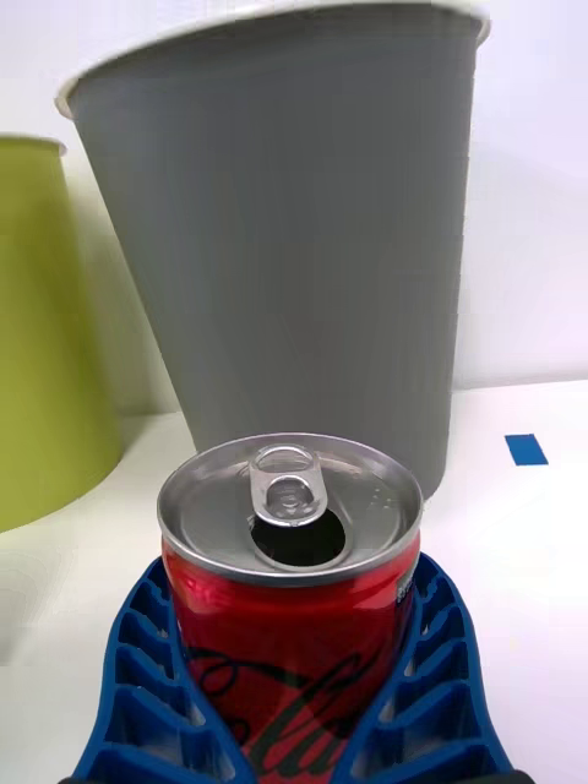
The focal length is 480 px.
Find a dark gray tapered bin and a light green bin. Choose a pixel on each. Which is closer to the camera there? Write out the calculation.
Dark gray tapered bin: pixel (300, 218), depth ≈ 18.8 cm
Light green bin: pixel (58, 425), depth ≈ 32.1 cm
Compare the depths: 18.8 < 32.1
Closer to the camera: dark gray tapered bin
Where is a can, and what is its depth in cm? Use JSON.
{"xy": [290, 589], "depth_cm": 9.1}
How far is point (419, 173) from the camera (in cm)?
19.6
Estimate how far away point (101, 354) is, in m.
0.365
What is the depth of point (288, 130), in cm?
17.2
